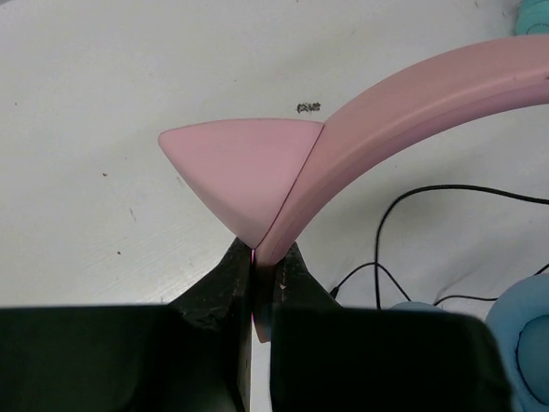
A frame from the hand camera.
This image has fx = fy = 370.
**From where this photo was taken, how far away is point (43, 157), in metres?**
0.428 m

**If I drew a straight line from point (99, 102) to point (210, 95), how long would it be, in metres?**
0.133 m

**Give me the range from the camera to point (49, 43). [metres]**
0.454 m

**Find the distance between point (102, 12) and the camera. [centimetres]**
46.1 cm

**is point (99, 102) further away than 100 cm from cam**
no

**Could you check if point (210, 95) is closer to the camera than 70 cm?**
yes

